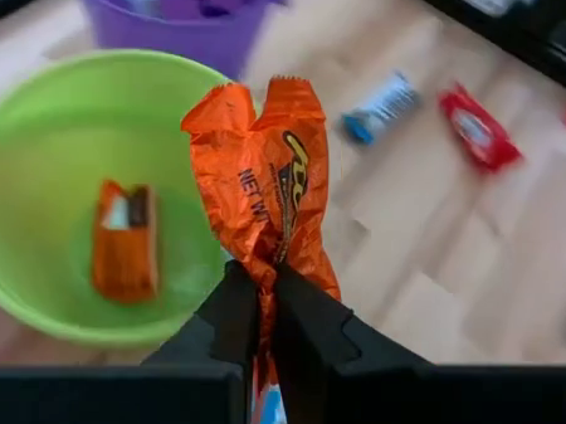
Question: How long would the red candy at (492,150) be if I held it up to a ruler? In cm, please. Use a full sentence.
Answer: The real-world length of the red candy at (492,150) comes to approximately 7.9 cm.

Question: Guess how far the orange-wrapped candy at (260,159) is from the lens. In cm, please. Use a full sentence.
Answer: The distance between the lens and the orange-wrapped candy at (260,159) is 10.1 cm.

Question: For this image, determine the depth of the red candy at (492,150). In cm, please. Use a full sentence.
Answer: The estimated depth of the red candy at (492,150) from the camera is 34.1 cm.

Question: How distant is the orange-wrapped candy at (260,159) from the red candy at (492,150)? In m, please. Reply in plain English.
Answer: Straight-line distance, the red candy at (492,150) to the orange-wrapped candy at (260,159): 0.326 m.

